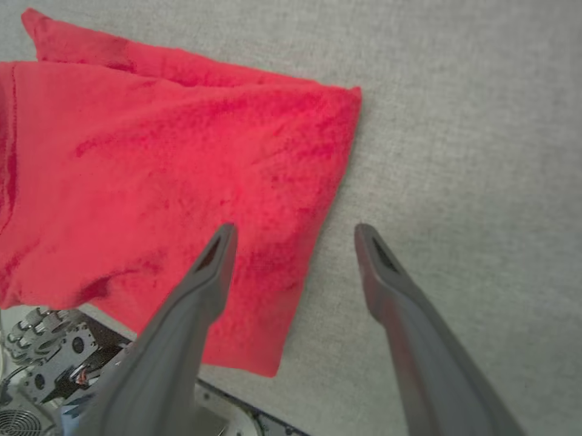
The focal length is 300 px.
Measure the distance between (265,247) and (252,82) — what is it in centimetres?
8.9

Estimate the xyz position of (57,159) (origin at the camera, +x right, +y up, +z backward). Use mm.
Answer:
(-143, 36, -177)

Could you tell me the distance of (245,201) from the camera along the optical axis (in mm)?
153

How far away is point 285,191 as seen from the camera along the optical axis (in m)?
0.148

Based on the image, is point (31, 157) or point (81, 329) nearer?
point (31, 157)

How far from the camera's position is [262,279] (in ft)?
0.508

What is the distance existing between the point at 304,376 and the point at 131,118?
17.2 centimetres

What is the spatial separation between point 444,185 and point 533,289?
6.0 cm

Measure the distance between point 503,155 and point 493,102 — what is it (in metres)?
0.025

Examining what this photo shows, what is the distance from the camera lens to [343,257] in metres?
0.153

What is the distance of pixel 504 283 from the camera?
0.133 meters

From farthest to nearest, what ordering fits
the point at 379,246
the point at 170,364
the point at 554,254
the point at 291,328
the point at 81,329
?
the point at 81,329, the point at 291,328, the point at 554,254, the point at 379,246, the point at 170,364

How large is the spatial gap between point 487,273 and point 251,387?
138 millimetres

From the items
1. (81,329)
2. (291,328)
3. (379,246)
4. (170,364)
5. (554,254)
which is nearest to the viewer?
(170,364)

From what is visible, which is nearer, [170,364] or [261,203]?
[170,364]

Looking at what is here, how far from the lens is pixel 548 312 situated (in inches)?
5.05

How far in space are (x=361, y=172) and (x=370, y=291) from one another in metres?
0.077

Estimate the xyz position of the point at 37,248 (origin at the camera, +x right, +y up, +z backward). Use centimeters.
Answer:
(-15.6, -1.9, -17.8)

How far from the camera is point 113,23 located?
0.197 metres

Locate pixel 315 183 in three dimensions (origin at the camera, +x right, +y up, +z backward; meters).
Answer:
(0.012, 0.017, -0.147)

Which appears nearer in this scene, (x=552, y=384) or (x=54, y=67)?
(x=552, y=384)

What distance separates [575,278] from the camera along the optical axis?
125 millimetres

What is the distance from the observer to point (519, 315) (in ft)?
0.431
